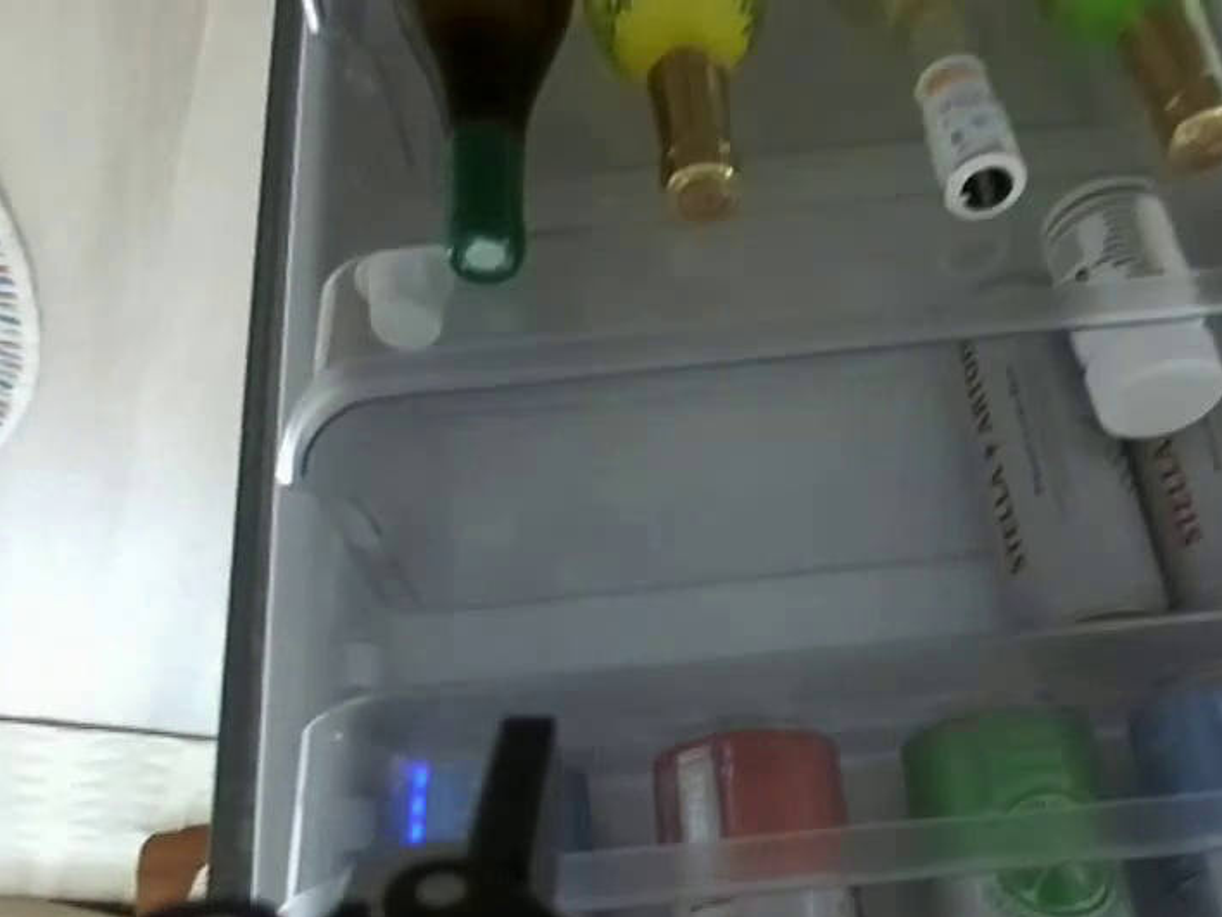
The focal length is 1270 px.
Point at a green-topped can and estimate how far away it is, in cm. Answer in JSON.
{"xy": [1010, 769], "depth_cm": 42.7}
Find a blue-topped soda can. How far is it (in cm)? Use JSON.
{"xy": [1202, 741], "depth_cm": 43.3}
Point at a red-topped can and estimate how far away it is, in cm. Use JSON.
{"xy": [760, 796], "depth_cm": 41.5}
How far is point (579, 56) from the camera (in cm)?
54.5
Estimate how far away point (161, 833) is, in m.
4.16
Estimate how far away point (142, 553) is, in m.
2.53
